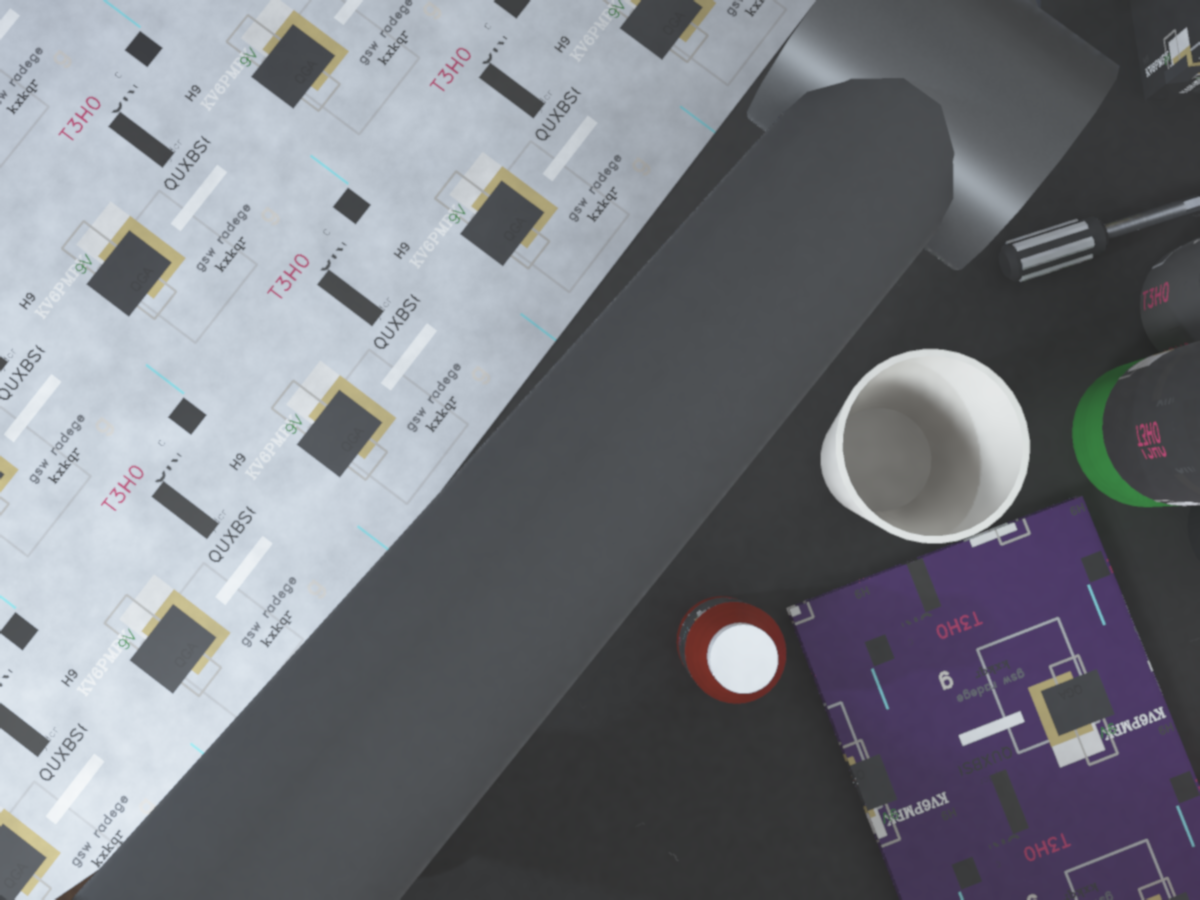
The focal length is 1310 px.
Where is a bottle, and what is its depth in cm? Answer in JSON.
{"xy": [731, 649], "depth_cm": 58.1}
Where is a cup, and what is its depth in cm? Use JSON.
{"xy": [928, 447], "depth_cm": 68.1}
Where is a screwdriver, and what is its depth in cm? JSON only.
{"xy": [1079, 240], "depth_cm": 67.1}
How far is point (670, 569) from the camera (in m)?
0.68
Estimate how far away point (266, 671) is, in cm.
131.4
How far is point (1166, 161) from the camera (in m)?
0.70
